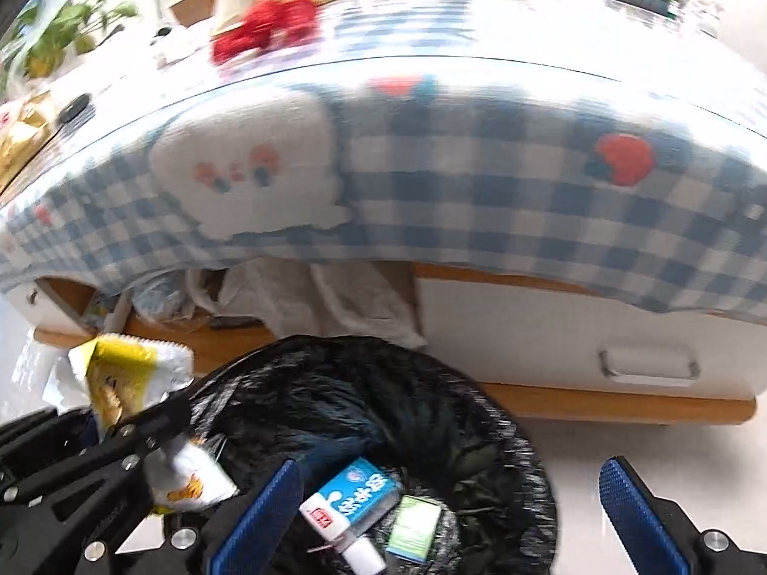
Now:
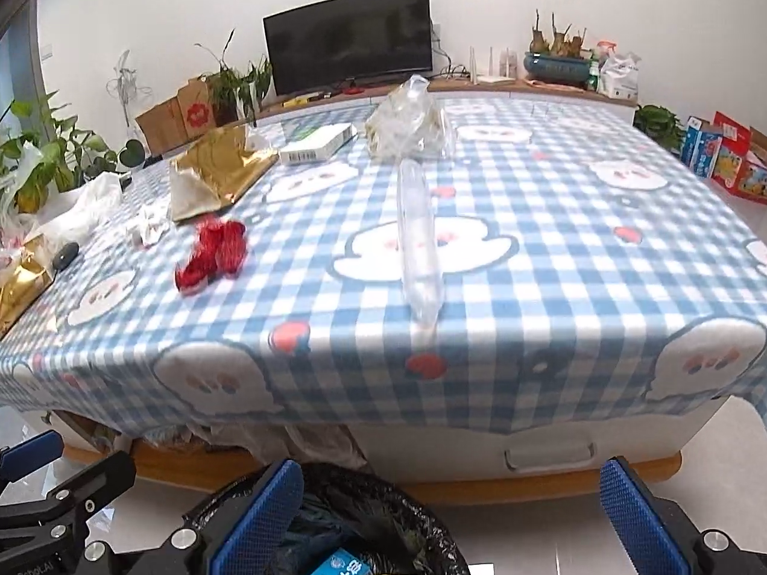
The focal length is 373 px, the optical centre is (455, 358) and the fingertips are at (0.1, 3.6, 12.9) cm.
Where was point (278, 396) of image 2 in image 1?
[349, 187]
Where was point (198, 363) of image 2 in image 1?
[222, 128]
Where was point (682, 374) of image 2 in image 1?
out of view
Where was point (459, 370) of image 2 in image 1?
[664, 179]
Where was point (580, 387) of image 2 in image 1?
out of view
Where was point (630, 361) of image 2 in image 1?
out of view
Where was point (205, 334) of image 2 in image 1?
[249, 84]
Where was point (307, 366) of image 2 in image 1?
[425, 123]
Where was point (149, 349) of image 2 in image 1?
[150, 127]
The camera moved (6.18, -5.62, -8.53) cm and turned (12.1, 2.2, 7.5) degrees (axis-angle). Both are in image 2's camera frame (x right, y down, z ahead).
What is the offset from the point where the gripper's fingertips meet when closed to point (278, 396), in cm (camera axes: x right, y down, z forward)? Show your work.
Match in image 1: (349, 187)
Lens distortion: too large to triangulate
Depth by eye ≈ 22.3 cm
Right of the camera ≈ -11.5 cm
Down from the camera ≈ 2.4 cm
From the fingertips = (right, down, depth) - fingertips = (-11.5, 2.4, 22.3) - (0.1, 3.6, 12.9) = (-11.6, -1.2, 9.4) cm
If I closed now, would that point be between the fingertips? no
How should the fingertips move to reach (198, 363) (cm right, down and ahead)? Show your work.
Match in image 1: (222, 128)
Lens distortion: too large to triangulate
Depth by eye ≈ 19.8 cm
Right of the camera ≈ -16.5 cm
Down from the camera ≈ 0.3 cm
From the fingertips = (right, down, depth) - fingertips = (-16.5, 0.3, 19.8) - (0.1, 3.6, 12.9) = (-16.6, -3.3, 6.9) cm
If I closed now, would that point be between the fingertips? no
